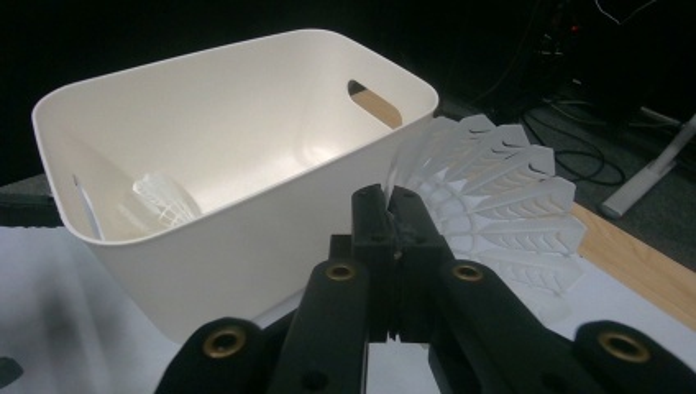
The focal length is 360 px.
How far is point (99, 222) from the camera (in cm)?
25.7
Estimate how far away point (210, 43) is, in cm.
114.0
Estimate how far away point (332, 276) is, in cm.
7.3
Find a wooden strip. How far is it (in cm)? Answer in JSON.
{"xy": [660, 279], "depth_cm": 36.1}
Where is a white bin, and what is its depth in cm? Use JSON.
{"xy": [235, 119], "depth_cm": 36.8}
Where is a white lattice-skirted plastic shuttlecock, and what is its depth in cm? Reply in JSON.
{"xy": [480, 174], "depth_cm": 16.4}
